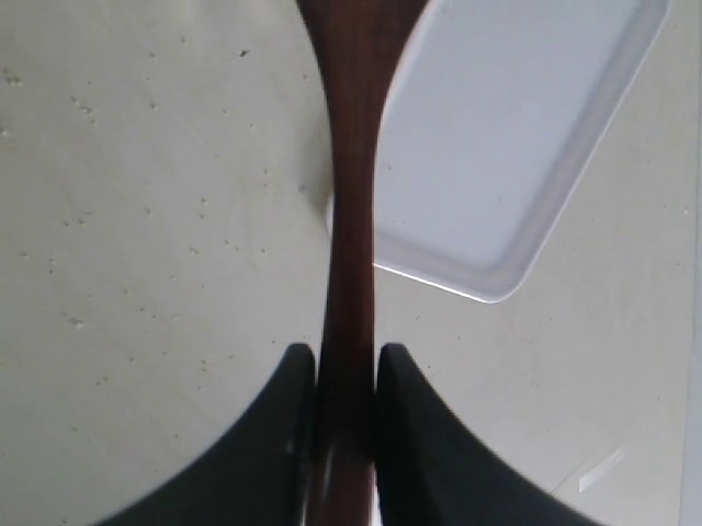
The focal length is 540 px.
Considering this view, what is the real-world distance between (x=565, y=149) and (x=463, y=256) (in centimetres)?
10.9

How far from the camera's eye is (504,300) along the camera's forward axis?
16.68 inches

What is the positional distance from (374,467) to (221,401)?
223 mm

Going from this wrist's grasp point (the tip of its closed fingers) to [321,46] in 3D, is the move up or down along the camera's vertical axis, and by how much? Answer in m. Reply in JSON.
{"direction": "up", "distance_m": 0.077}

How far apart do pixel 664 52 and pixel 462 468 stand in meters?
0.441

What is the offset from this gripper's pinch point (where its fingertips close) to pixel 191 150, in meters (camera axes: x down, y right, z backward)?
(-0.074, -0.073, -0.133)

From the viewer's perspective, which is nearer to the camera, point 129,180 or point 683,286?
point 129,180

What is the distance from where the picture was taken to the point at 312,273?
316 millimetres

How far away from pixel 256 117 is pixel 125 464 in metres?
0.201

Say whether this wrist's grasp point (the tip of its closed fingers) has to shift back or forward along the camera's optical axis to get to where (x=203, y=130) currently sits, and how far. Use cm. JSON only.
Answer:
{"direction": "forward", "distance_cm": 13.3}

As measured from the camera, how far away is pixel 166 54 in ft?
0.764

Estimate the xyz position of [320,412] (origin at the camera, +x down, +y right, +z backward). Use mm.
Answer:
(35, -6, -111)

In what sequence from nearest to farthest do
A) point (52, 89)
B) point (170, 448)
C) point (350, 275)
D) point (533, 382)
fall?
point (350, 275), point (52, 89), point (170, 448), point (533, 382)

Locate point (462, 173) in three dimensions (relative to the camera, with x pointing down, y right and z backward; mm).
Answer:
(-43, 73, -349)

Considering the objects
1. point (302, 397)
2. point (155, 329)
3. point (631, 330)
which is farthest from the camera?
point (631, 330)

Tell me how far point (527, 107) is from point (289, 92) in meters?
0.172

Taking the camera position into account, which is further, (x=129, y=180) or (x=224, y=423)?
(x=224, y=423)

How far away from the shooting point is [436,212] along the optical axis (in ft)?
1.145

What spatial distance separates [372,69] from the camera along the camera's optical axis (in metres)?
0.127

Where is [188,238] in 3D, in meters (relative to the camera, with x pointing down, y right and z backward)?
(-0.001, -0.079, -0.268)

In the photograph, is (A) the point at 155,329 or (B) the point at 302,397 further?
(A) the point at 155,329

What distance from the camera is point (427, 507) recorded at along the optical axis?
0.208 ft

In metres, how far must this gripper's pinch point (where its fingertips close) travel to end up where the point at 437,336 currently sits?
0.289

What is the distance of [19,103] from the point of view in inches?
8.36

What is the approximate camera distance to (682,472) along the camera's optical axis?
0.806 m

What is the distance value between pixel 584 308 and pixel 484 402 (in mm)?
126

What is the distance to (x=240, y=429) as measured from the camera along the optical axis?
8.2 cm
